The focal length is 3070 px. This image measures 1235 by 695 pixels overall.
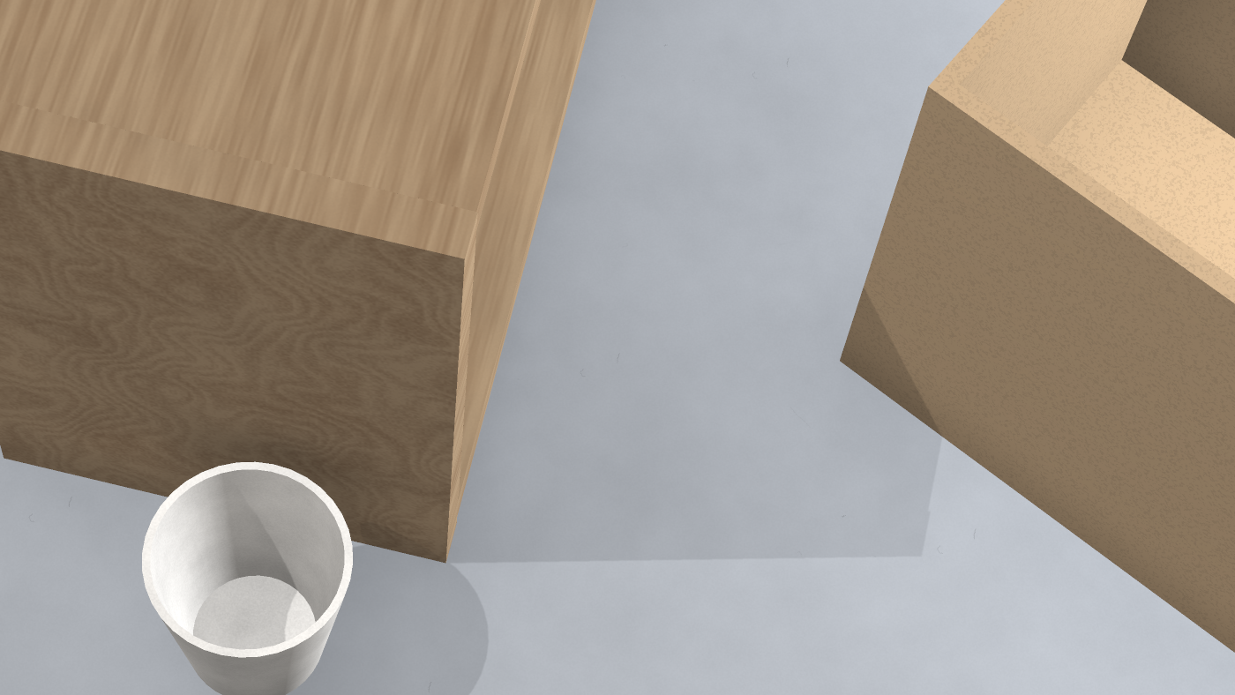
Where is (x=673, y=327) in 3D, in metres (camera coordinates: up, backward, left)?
(0.008, -1.249, -0.023)

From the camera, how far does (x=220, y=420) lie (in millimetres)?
1121

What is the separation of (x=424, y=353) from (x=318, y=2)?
0.123 m

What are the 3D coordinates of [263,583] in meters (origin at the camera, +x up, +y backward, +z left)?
(-0.091, -1.184, 0.137)

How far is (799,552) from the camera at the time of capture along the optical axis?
1.210m

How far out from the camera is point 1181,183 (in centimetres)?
129.2

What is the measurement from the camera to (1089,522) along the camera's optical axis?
1206mm

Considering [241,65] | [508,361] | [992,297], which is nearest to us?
[241,65]

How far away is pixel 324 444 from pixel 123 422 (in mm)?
81

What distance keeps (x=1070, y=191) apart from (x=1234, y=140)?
288mm

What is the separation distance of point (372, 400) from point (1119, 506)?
0.301 m

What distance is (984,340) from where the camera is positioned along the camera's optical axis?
45.46 inches

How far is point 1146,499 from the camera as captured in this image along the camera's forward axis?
1.162 m

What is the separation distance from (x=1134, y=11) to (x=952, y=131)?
0.767ft

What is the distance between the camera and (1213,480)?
1.117m

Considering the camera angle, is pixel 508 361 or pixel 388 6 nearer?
pixel 388 6

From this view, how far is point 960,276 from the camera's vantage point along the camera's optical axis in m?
1.131

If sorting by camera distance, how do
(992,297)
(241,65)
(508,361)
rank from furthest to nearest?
(508,361), (992,297), (241,65)

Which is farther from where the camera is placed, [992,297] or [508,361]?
[508,361]

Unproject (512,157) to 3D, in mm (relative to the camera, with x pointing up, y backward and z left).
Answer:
(78, -1258, 43)

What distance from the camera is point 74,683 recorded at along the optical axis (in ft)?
3.823

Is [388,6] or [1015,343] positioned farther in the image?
[1015,343]

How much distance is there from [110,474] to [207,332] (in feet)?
0.521
